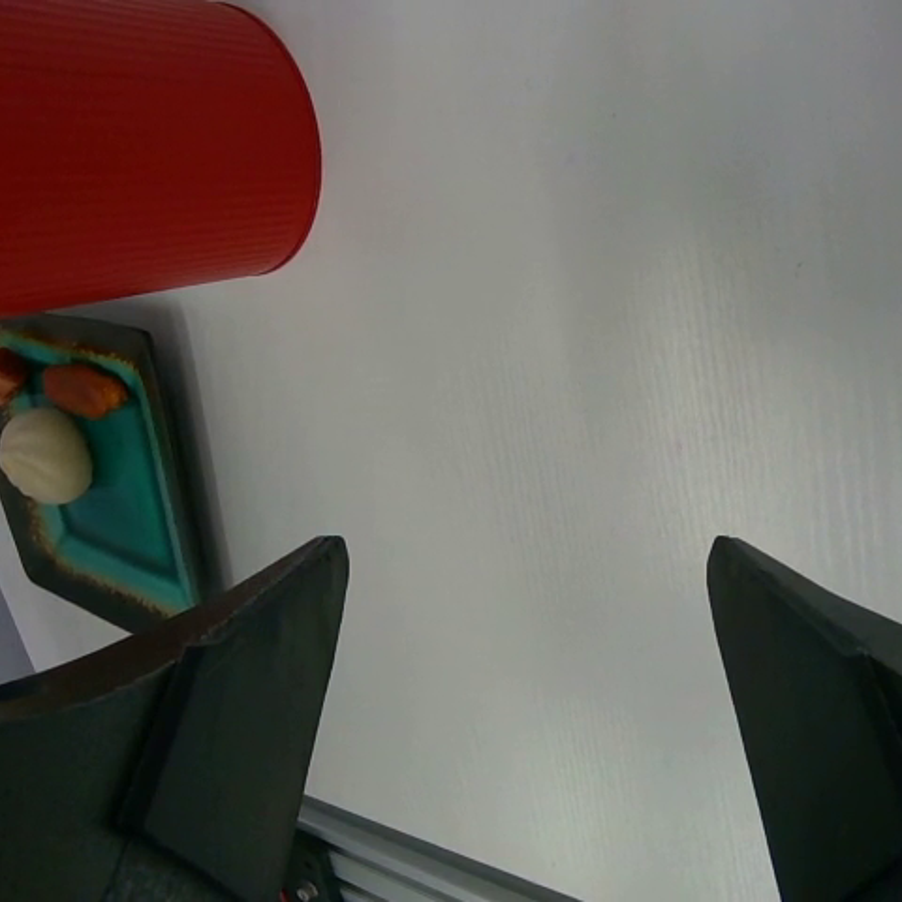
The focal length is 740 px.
Q: Which side of the photo is the tray seen at x=119, y=549 on, left or right?
A: Left.
Q: If a spotlight crossed the photo starting at the right edge, would it light the tray seen at x=119, y=549 after or before lighting the centre?
A: After.
Q: If a marble started at the cream-white ball seen at x=44, y=455 and rolled straight toward the left edge of the photo, would it cross the photo's centre line?
A: No.
